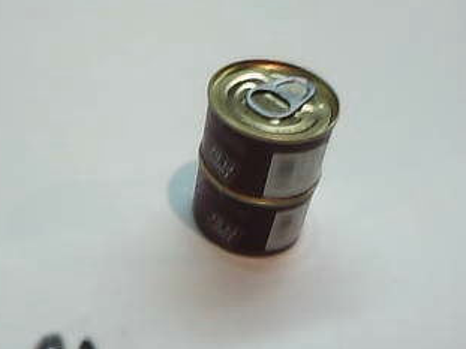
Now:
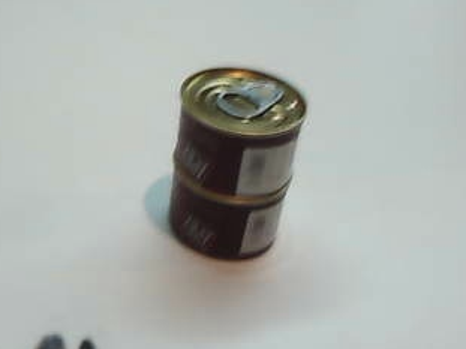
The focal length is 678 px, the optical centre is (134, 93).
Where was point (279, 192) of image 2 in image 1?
[306, 193]
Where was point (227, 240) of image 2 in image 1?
[251, 239]
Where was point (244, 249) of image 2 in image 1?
[269, 247]
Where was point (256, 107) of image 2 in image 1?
[287, 105]
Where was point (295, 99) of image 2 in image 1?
[327, 97]
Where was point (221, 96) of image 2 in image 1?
[250, 93]
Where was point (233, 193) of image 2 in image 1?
[259, 196]
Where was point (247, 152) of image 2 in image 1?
[276, 156]
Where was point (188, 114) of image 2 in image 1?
[215, 114]
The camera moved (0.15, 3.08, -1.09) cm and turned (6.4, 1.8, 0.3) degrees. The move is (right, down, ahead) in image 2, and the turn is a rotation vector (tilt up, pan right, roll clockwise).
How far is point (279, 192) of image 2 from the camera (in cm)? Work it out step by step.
In image 1: (306, 193)
Lens distortion: small
With the camera's turn undone = (306, 193) rotated by (-6.4, -1.8, -0.3) degrees = (288, 270)
Shift in y = 270 − 192 = 78 px
Pixels from centre = 270 − 93 = 177 px
Depth = (focal length × move down − pixels from centre × move ahead) ÷ shift = (678 × 3.08 − 177 × (-1.09)) ÷ 78 = (2088.24 − (-192.93)) ÷ 78 = 2281.17 ÷ 78 = 29.2 cm
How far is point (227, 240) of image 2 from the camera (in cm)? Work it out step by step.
In image 1: (251, 239)
Lens distortion: small
With the camera's turn undone = (251, 239) rotated by (-6.4, -1.8, -0.3) degrees = (233, 319)
Shift in y = 319 − 240 = 79 px
Pixels from centre = 319 − 93 = 226 px
Depth = (focal length × move down − pixels from centre × move ahead) ÷ shift = (678 × 3.08 − 226 × (-1.09)) ÷ 79 = (2088.24 − (-246.34)) ÷ 79 = 2334.58 ÷ 79 = 29.6 cm
